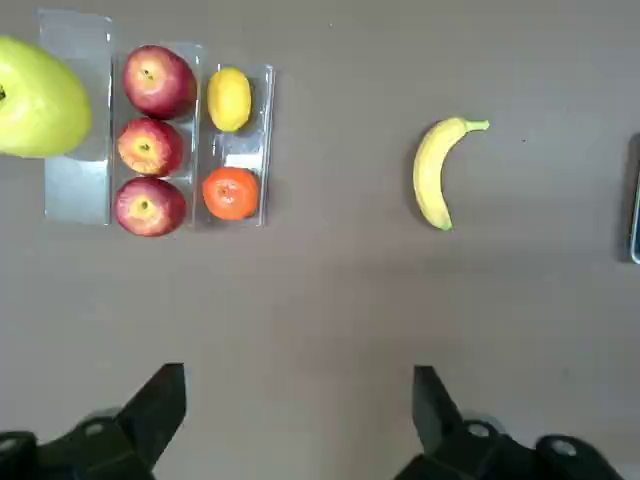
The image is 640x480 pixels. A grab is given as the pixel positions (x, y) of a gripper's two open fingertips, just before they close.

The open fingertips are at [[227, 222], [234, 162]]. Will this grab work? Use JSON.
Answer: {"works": true}

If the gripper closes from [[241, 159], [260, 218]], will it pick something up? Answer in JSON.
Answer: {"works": false, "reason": "slips"}

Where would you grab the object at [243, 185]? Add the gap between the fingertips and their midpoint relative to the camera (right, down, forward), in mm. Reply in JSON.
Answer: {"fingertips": [[226, 161], [239, 224]], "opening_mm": 90, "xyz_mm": [-127, -75, 555]}

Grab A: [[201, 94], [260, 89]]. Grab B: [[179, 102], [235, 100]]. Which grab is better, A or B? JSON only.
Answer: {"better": "A", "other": "finger_hits_object"}

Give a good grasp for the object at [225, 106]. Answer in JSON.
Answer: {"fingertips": [[205, 99], [258, 102]]}

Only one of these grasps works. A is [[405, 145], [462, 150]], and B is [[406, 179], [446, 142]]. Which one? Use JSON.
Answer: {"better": "A", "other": "finger_hits_object"}

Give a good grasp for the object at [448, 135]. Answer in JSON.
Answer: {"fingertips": [[407, 157], [444, 170]]}

